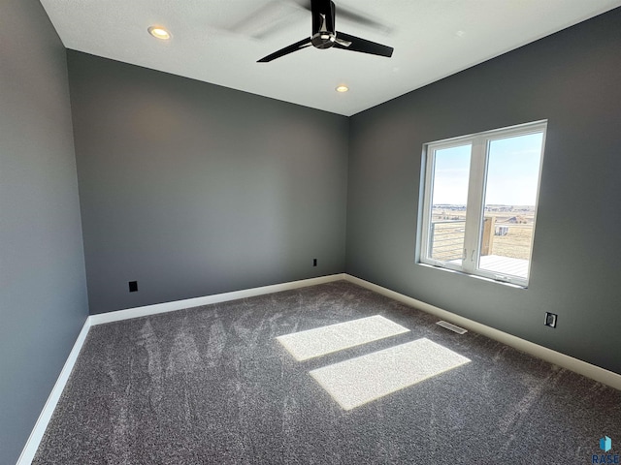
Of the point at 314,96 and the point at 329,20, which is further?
the point at 314,96

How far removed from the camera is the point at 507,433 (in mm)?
1517

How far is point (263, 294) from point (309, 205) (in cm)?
146

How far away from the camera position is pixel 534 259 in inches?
91.0

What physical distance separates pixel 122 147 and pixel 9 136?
1.51 m

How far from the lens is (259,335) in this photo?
8.53 feet

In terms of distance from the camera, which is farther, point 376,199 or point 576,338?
point 376,199

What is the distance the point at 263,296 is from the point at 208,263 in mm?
855

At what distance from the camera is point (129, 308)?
2910 mm

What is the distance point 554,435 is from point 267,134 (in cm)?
376

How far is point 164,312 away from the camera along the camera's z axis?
10.1 feet

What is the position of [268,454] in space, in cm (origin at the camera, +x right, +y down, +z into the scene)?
(-22, 114, 137)

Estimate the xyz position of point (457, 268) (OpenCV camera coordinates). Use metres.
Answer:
(1.64, 0.41, 2.98)

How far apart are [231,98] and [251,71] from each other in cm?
59

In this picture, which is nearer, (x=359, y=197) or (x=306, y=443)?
(x=306, y=443)

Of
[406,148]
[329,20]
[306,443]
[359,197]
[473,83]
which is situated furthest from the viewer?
[359,197]

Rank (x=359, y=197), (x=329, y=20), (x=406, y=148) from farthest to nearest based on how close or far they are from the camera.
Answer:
1. (x=359, y=197)
2. (x=406, y=148)
3. (x=329, y=20)

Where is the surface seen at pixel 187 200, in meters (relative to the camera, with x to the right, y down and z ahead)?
(-1.43, -0.38, 3.12)

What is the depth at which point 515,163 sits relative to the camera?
246cm

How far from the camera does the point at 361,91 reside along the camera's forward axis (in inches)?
128

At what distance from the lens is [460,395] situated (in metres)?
1.82

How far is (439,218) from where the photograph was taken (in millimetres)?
3193

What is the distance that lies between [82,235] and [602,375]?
15.0 ft
